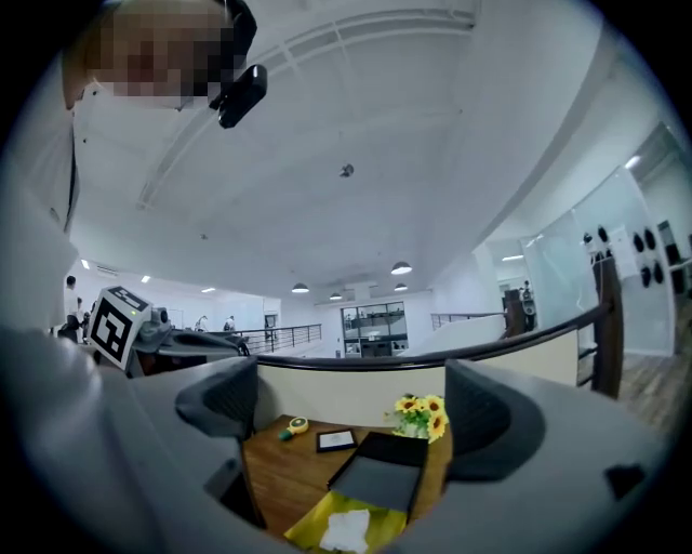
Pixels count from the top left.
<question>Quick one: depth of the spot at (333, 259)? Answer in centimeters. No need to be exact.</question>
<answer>Roughly 575cm from the viewpoint.</answer>
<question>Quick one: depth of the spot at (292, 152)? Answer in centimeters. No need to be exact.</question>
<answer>Roughly 205cm from the viewpoint.</answer>
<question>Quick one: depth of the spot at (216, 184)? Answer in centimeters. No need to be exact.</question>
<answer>Roughly 226cm from the viewpoint.</answer>
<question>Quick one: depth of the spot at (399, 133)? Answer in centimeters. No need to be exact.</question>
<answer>Roughly 189cm from the viewpoint.</answer>
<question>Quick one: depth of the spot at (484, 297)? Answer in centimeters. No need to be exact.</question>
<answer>Roughly 264cm from the viewpoint.</answer>
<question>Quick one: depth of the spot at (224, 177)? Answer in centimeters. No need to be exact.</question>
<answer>Roughly 219cm from the viewpoint.</answer>
